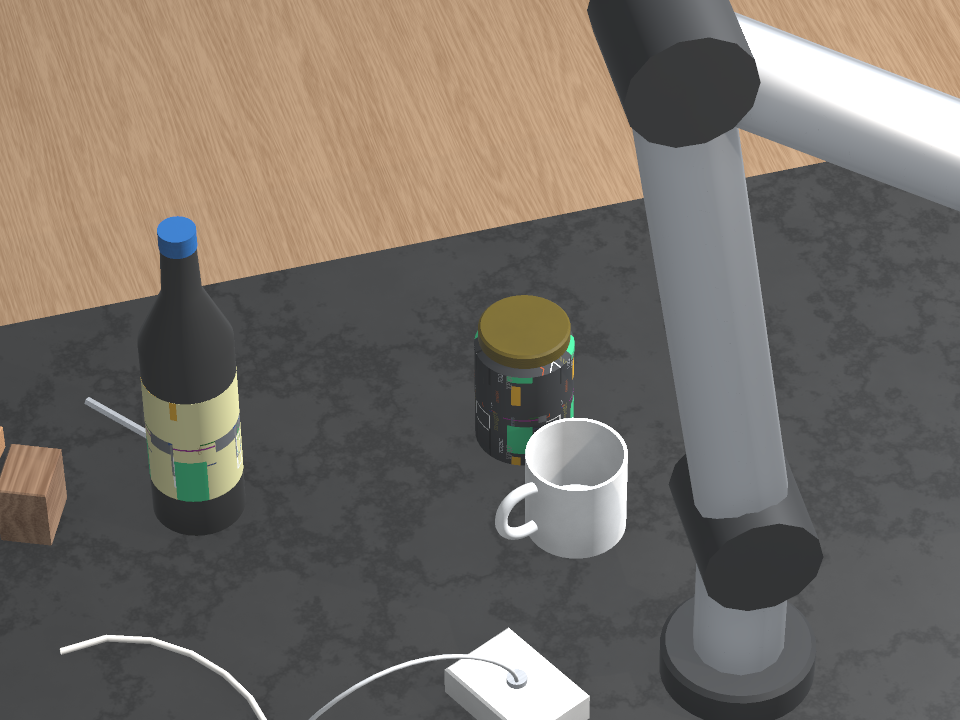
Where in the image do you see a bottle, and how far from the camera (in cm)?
(190,395), 303.2 cm

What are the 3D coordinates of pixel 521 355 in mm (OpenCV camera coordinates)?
(33, -4, 3109)

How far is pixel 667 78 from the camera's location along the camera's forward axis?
252.6cm

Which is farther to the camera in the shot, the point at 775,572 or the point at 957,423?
the point at 957,423

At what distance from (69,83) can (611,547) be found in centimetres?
181.4

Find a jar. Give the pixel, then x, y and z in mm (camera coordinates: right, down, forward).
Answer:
(521,373), at (33, 11, 3119)

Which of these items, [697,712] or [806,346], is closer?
[697,712]

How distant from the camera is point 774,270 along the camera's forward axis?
3.365m

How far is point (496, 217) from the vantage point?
4582 mm

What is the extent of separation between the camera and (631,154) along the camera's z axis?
4661 millimetres

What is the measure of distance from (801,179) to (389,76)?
1391mm

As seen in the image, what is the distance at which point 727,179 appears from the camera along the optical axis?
2.627 m

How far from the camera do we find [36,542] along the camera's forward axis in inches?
123.41

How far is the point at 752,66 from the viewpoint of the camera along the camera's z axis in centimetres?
253.5

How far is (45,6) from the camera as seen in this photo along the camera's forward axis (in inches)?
191.85

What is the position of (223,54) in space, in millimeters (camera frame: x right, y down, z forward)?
(-318, -379, 4802)

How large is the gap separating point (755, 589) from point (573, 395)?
346 millimetres

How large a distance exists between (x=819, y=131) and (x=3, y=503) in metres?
0.851

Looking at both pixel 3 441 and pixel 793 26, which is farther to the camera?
pixel 793 26
